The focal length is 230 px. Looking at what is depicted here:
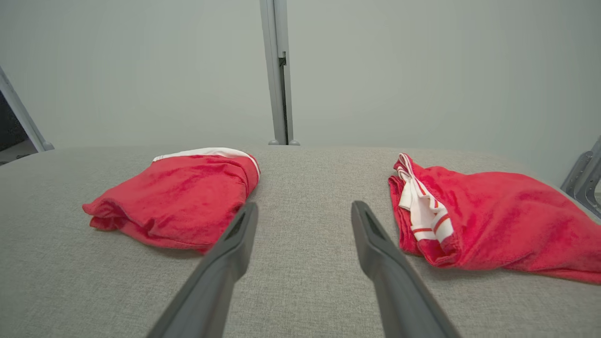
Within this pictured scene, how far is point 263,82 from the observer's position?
71.6 centimetres

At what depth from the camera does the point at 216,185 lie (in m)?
0.251

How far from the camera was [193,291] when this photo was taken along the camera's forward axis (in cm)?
6.3

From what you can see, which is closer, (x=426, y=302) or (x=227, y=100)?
(x=426, y=302)

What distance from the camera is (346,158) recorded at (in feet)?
1.297

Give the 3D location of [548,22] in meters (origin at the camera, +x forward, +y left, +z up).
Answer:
(0.549, -0.635, 0.420)

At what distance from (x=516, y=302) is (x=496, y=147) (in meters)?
0.752

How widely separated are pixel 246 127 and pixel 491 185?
2.301 feet

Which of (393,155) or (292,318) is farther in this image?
(393,155)

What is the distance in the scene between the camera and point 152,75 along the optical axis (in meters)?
0.736

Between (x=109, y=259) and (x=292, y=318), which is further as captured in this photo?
(x=109, y=259)

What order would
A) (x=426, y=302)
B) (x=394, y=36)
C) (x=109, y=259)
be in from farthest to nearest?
1. (x=394, y=36)
2. (x=109, y=259)
3. (x=426, y=302)

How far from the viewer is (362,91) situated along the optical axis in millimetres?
694

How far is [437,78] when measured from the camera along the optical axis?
65.1 cm

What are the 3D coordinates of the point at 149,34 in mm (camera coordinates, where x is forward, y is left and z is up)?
(674, 457, 456)

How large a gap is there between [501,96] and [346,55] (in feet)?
1.534

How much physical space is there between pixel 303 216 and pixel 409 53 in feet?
2.029

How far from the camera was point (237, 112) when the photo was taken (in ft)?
2.530

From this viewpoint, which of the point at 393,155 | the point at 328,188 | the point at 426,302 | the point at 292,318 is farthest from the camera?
the point at 393,155

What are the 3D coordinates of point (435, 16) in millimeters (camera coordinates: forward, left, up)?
(578, -344, 438)

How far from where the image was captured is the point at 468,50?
60.7cm

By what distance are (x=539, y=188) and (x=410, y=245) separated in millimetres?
185
